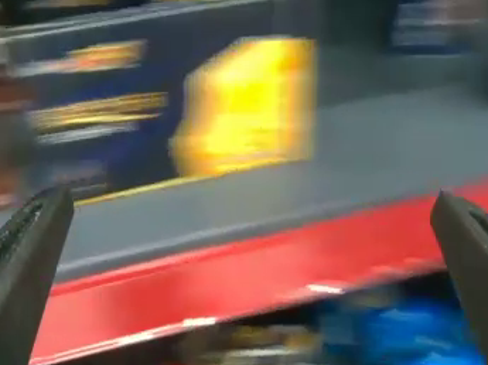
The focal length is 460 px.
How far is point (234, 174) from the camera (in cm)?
30.2
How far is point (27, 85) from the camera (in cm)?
23.8
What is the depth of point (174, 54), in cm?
24.6
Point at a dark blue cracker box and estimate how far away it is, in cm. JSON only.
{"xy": [169, 84], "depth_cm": 25.4}
